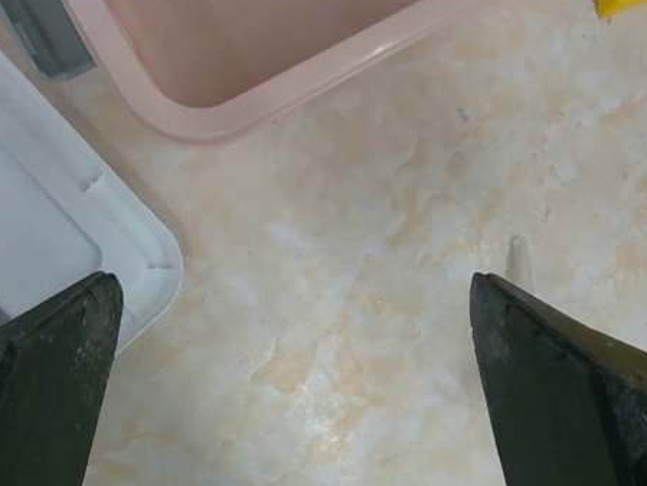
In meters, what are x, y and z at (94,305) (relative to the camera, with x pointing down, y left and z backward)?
(0.013, 0.048, -0.129)

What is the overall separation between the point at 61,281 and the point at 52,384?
253mm

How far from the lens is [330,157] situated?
374 mm

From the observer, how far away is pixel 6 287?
0.33 metres

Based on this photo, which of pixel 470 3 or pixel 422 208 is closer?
pixel 470 3

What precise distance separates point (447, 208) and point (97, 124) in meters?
0.21

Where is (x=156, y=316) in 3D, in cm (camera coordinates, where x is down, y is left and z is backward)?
(4.0, 9.3, -34.2)

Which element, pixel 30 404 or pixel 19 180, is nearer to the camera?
pixel 30 404

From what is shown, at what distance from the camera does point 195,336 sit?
356mm

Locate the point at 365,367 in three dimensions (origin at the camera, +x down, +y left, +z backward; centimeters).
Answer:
(7.3, -2.4, -37.5)

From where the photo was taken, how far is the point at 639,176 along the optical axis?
413 mm

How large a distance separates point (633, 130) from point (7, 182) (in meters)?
0.39

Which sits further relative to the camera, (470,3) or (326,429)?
(326,429)

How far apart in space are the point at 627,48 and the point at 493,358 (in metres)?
0.36

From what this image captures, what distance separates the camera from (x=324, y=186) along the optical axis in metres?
0.37

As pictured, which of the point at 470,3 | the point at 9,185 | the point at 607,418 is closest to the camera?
the point at 607,418

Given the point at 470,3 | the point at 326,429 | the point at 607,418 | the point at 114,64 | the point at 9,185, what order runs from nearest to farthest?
the point at 607,418 < the point at 114,64 < the point at 470,3 < the point at 9,185 < the point at 326,429

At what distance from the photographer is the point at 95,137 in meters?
0.35

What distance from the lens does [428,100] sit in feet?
1.27

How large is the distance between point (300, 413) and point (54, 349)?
0.27 metres

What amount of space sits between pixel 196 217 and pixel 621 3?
0.30 meters

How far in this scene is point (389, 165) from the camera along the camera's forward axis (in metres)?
0.38

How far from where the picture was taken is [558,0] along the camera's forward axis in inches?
16.01
